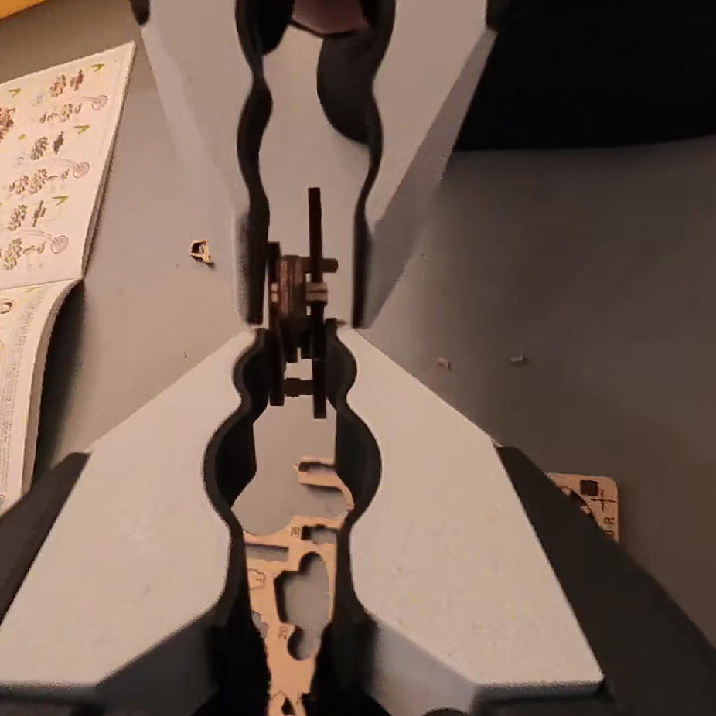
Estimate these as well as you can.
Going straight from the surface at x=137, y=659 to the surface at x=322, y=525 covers 14.1 centimetres.
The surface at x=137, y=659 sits 6.3 centimetres from the camera.
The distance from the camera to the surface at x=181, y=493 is 8.4 centimetres.
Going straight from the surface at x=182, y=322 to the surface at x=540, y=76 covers 16.2 centimetres.
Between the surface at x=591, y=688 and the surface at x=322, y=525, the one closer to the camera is the surface at x=591, y=688.
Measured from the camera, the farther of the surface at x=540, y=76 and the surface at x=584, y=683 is the surface at x=540, y=76.
